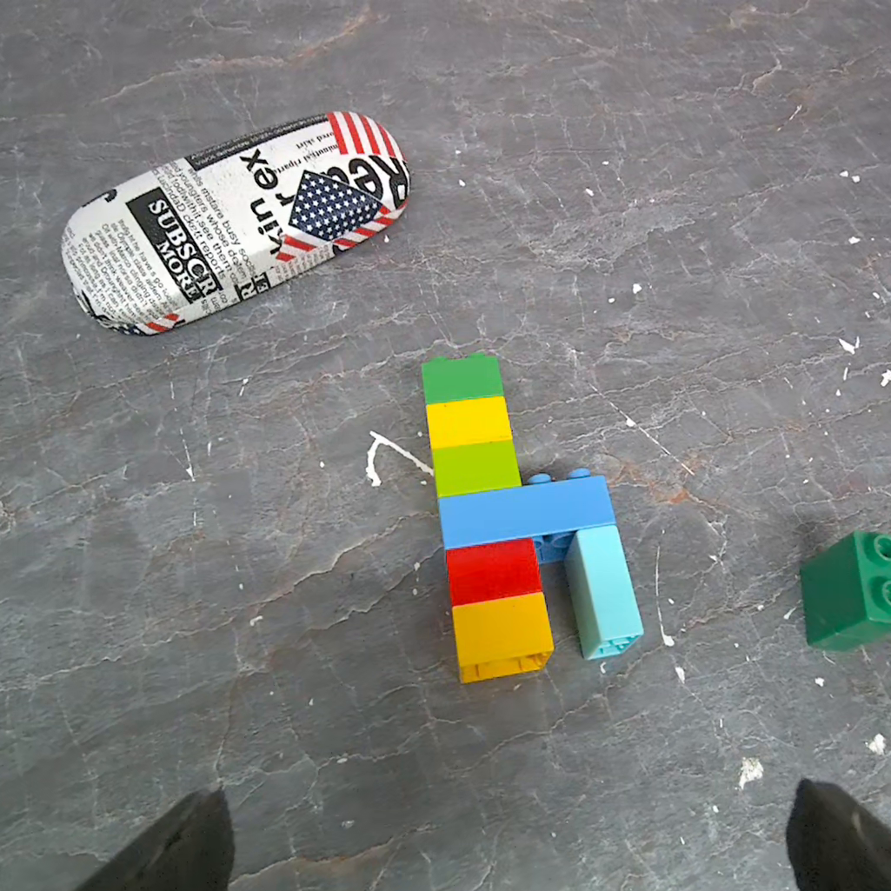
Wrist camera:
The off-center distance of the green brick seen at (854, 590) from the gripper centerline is 12.2 centimeters to the right.
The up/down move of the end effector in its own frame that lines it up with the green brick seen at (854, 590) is 3.3 centimeters down.
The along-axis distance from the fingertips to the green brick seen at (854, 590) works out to 10.8 centimeters.
